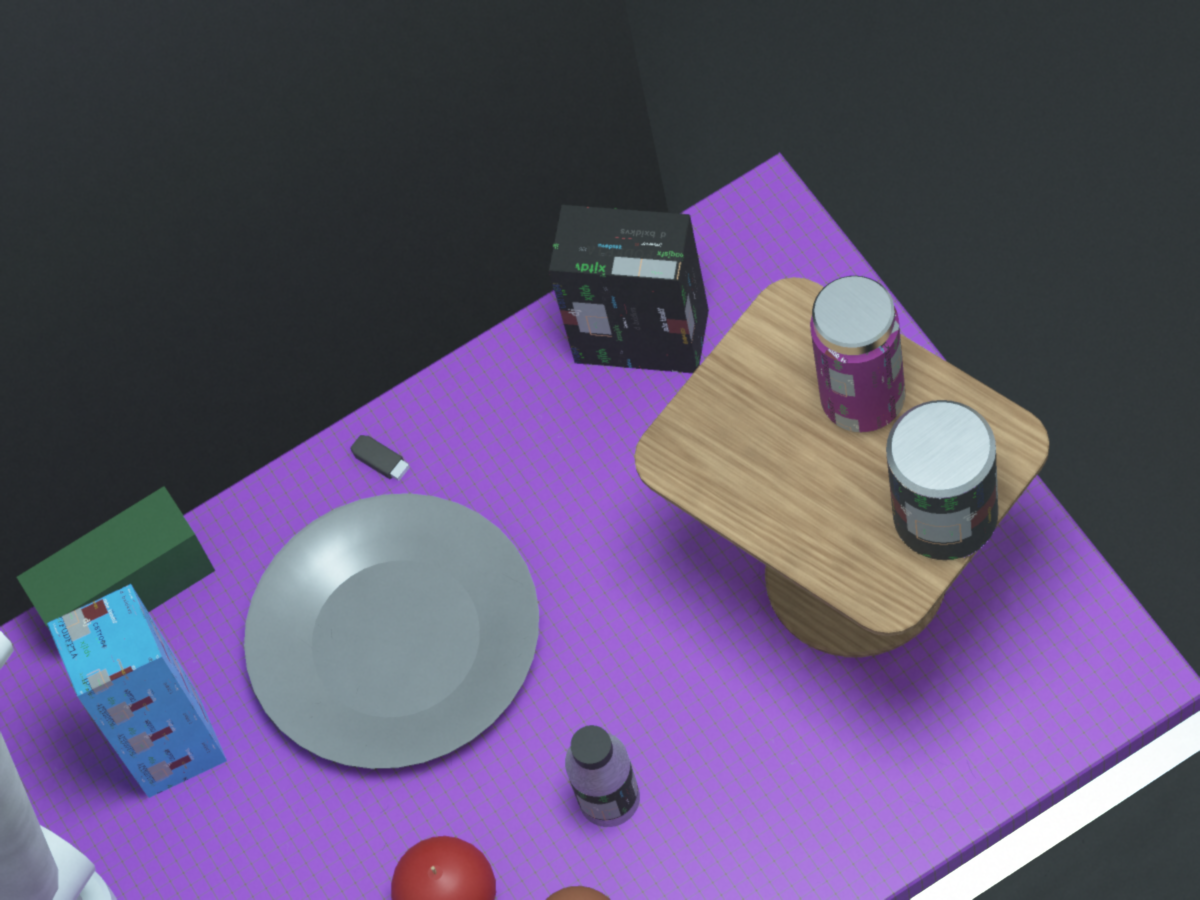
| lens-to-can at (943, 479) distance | 7.2 feet |
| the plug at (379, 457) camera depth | 8.5 feet |
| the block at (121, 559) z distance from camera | 8.3 feet |
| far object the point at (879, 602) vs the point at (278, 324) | the point at (278, 324) |
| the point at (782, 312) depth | 7.8 feet |
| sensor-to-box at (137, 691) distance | 7.7 feet |
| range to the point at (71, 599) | 8.2 feet |
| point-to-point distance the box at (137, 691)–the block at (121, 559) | 0.6 feet |
